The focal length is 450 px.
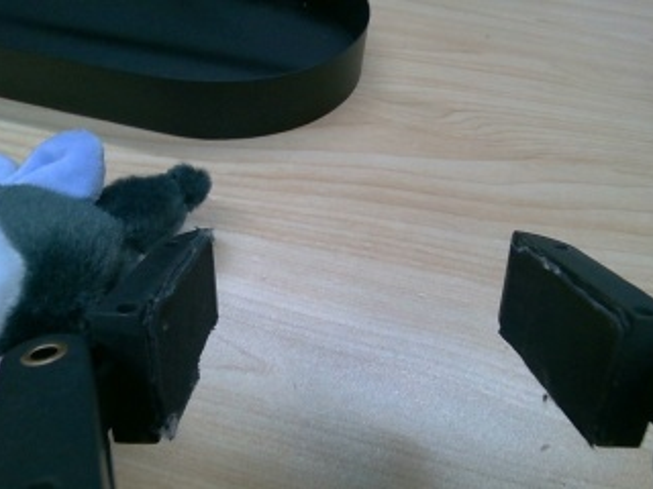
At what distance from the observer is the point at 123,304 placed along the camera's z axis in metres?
0.068

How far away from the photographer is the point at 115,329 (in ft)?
0.215

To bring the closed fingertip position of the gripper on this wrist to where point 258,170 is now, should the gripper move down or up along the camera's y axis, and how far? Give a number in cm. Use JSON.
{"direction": "up", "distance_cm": 3.9}

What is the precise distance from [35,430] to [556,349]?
81 millimetres

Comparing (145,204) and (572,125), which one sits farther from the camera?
(572,125)

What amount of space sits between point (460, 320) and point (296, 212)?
74mm

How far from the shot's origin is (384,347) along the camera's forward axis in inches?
5.67

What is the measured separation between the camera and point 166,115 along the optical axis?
0.193m

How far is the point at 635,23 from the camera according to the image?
0.319 meters

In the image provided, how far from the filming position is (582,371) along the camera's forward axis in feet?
0.241

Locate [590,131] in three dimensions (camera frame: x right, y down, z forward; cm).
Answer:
(13.7, -5.9, 23.0)

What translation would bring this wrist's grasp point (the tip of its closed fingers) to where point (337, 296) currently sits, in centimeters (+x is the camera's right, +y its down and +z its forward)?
(-0.4, 1.2, 4.2)

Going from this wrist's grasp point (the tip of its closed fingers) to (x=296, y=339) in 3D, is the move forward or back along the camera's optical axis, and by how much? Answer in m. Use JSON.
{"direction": "forward", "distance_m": 0.031}

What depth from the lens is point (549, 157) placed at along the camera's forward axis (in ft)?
0.697

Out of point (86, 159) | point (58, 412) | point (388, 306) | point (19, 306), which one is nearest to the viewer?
point (58, 412)

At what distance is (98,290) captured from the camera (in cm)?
10.7

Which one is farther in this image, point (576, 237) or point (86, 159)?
point (576, 237)

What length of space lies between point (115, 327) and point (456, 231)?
0.141m

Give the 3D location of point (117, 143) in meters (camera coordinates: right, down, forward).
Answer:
(-0.094, -0.045, 0.197)

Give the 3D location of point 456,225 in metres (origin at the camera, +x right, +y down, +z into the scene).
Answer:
(0.053, -0.008, 0.181)

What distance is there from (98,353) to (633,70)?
33.2cm

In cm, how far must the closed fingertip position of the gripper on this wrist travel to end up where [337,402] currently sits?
4.5

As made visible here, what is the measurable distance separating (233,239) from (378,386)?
0.075 metres

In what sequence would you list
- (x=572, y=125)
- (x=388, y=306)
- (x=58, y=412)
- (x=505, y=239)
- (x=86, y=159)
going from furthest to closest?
(x=572, y=125), (x=505, y=239), (x=388, y=306), (x=86, y=159), (x=58, y=412)

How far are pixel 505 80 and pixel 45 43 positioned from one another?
0.849 ft

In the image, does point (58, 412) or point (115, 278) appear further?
point (115, 278)

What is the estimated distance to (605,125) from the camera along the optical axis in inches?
9.23
